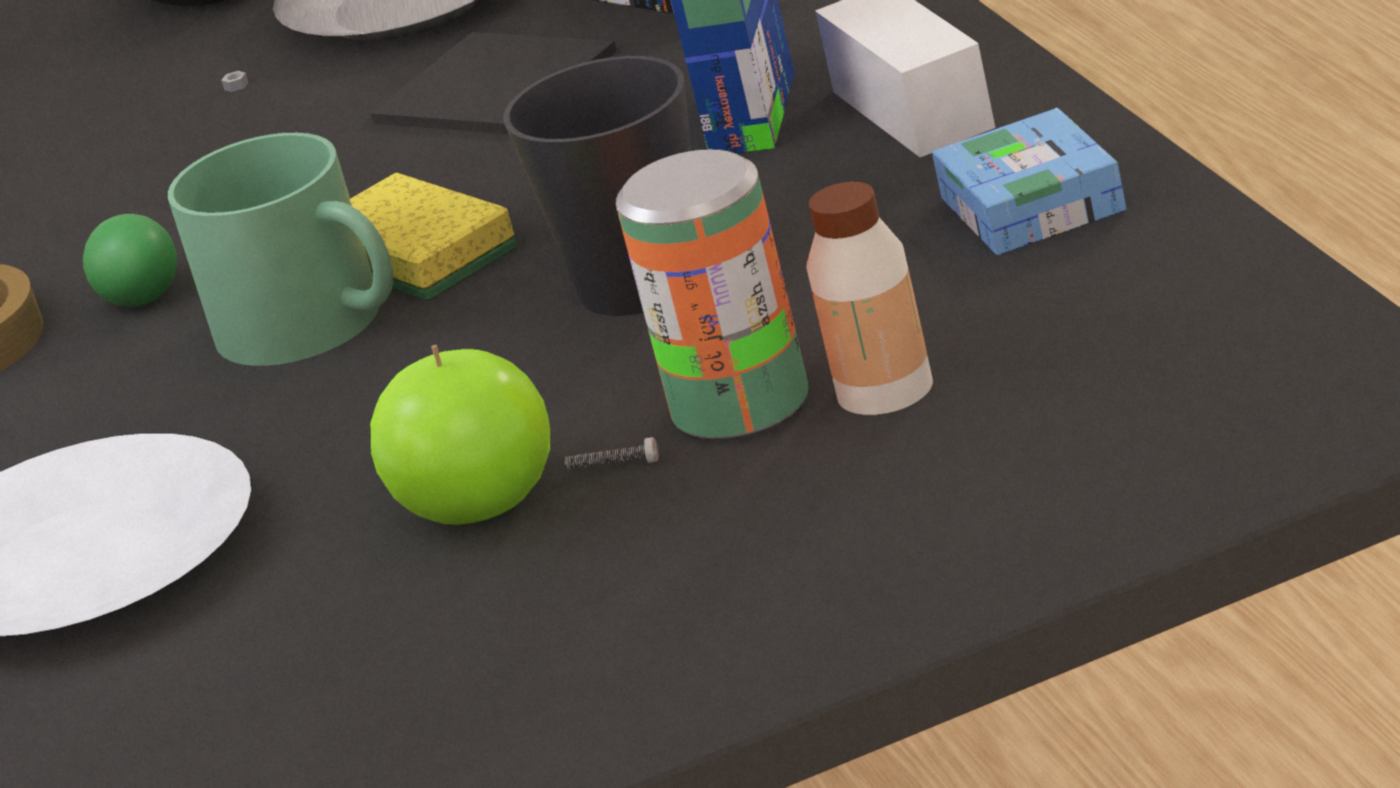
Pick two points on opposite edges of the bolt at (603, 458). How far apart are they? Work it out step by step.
Real size ~ 4.4 cm
Edges: (567, 466), (657, 448)
Size in pixels = sqrt((657 - 567)**2 + (466 - 448)**2) = 92 px
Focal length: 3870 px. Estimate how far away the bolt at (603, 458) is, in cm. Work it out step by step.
Distance = focal length * real size / size in pixels = 3870 * 4.4 / 92 = 185.1 cm
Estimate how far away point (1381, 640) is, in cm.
277.2
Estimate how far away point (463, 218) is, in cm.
200.7
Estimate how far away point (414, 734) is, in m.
1.636
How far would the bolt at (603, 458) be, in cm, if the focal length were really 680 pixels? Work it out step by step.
Distance = focal length * real size / size in pixels = 680 * 4.4 / 92 = 32.5 cm
